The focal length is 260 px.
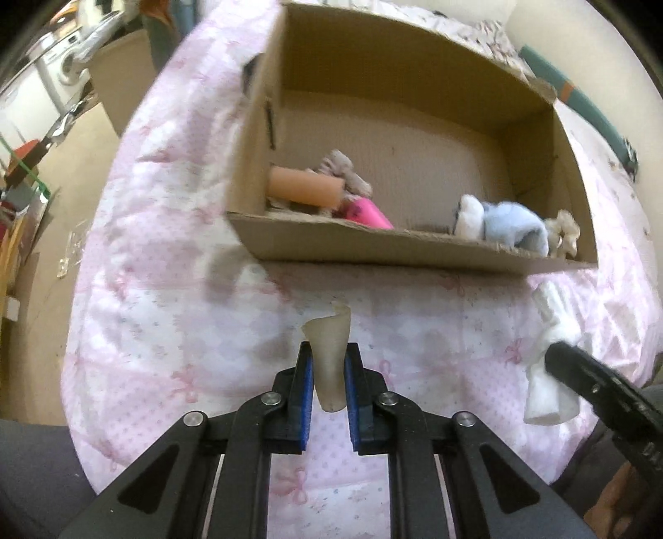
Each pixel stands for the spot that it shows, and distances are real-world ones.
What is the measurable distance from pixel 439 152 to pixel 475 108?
0.077 metres

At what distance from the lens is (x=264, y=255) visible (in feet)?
0.491

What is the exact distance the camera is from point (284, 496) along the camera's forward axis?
10.7 centimetres

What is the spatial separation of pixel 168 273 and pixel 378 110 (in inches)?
9.41

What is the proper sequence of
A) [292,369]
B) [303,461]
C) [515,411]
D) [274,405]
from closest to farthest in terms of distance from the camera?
1. [274,405]
2. [292,369]
3. [303,461]
4. [515,411]

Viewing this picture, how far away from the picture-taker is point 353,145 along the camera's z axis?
7.99 inches

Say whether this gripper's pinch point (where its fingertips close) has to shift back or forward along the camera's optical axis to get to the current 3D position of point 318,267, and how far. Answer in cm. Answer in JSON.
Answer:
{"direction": "forward", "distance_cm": 4.3}

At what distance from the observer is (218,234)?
169 mm

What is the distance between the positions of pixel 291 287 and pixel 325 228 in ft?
0.253

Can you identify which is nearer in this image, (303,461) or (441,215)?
(303,461)

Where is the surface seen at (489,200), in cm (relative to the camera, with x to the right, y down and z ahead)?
(17.0, -8.7, 22.1)

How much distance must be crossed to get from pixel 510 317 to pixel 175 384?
261 millimetres

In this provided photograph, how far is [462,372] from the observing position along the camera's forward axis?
0.164 m

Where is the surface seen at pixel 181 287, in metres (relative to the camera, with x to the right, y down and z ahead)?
(-0.098, 0.004, 0.151)

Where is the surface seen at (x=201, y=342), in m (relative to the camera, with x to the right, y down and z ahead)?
(-0.080, 0.038, 0.144)

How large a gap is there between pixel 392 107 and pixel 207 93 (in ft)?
0.696

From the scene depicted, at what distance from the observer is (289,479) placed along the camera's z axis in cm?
11.4

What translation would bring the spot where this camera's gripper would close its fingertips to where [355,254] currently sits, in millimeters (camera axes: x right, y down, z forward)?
(15, -50, 11)

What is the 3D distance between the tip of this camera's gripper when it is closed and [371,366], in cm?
4.3

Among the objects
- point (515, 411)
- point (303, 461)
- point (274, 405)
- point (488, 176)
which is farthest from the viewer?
point (488, 176)

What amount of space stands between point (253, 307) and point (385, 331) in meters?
0.088

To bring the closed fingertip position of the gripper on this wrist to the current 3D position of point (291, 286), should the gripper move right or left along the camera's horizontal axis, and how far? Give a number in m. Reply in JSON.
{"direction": "left", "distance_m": 0.024}

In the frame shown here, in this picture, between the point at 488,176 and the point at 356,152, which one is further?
the point at 488,176

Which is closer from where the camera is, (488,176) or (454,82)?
(454,82)

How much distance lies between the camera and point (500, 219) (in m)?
0.145

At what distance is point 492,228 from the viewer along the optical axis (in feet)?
0.489

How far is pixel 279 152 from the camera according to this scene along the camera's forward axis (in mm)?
193
